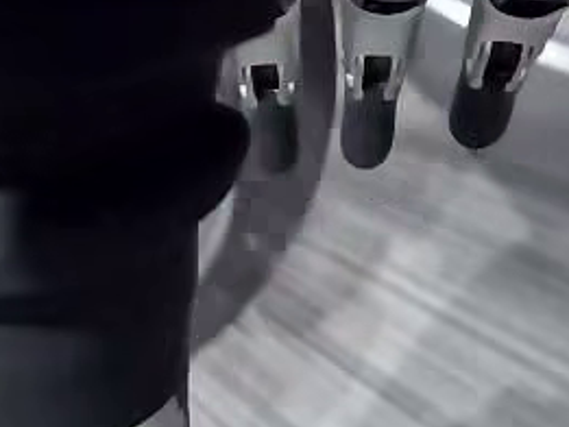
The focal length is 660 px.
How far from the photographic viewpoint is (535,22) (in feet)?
0.395

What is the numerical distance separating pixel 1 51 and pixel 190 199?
0.066 ft

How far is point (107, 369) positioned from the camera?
65mm

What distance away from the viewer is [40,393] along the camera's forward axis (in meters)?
0.064

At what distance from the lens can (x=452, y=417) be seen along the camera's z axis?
2.053 feet

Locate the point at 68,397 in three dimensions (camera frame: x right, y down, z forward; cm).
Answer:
(-2.1, 1.8, 6.5)

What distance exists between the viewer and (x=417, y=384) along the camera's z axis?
66.1 cm

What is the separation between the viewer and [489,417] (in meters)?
0.604

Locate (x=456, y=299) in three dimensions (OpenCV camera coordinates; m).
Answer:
(0.181, 0.089, 0.676)

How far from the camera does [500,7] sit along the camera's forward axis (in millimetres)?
119

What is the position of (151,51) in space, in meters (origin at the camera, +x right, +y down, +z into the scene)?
(-0.010, -0.012, 0.053)

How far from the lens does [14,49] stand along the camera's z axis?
4.8cm

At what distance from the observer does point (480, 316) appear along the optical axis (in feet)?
2.142
